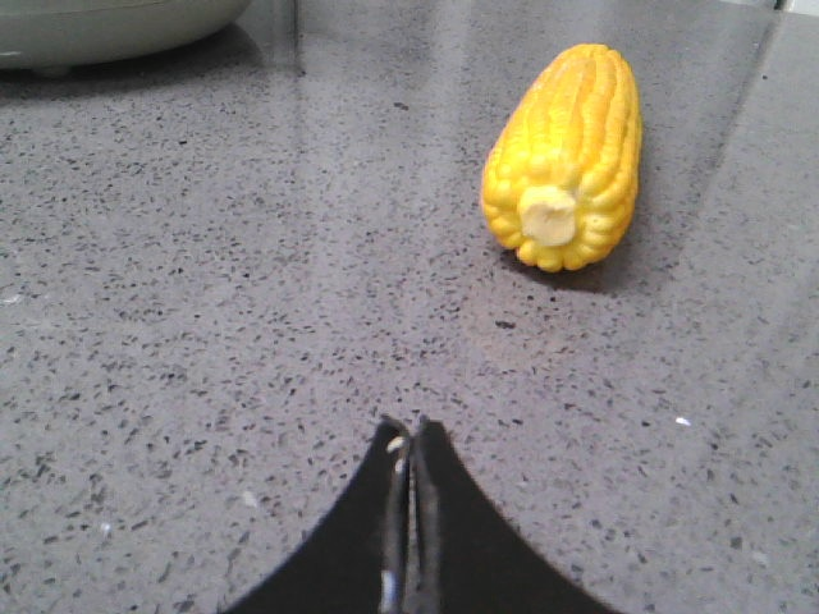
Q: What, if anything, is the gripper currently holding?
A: The gripper is not holding anything.
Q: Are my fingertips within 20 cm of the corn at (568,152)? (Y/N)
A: Y
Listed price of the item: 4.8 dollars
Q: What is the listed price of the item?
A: The listed price of the item is 4.8 dollars.
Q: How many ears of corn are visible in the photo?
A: One ear of corn.
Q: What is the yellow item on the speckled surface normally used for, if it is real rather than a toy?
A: It is normally eaten as food.
